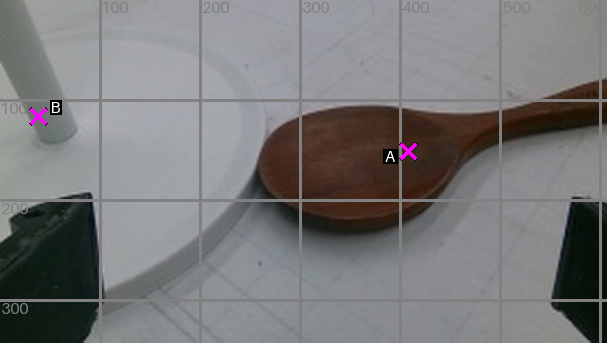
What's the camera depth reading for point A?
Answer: 22.3 centimetres
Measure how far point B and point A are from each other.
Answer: 17.1 centimetres
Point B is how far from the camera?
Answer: 21.6 centimetres
